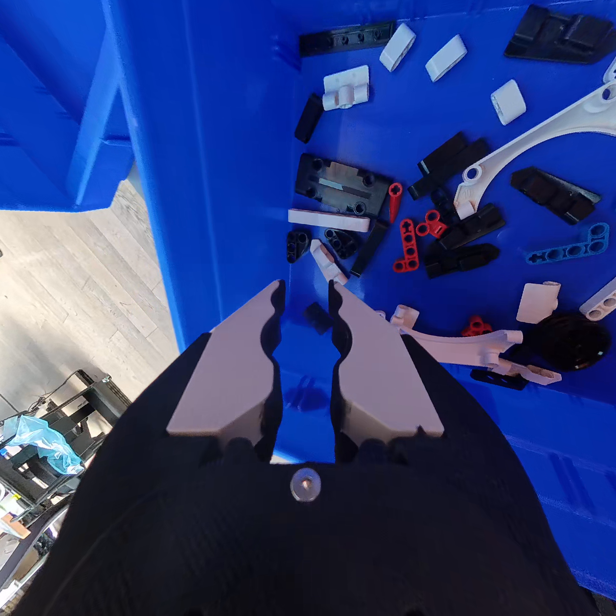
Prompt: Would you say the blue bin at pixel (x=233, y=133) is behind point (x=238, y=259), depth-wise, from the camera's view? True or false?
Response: False.

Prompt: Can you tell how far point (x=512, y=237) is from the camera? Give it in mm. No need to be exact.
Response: 142

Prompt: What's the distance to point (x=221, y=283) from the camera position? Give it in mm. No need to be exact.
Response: 137

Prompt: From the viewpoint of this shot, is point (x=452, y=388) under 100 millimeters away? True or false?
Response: True.

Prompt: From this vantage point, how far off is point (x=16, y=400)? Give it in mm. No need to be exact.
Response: 2921

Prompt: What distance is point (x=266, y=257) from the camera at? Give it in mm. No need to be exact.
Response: 168

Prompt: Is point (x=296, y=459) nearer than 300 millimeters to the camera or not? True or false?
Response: True.

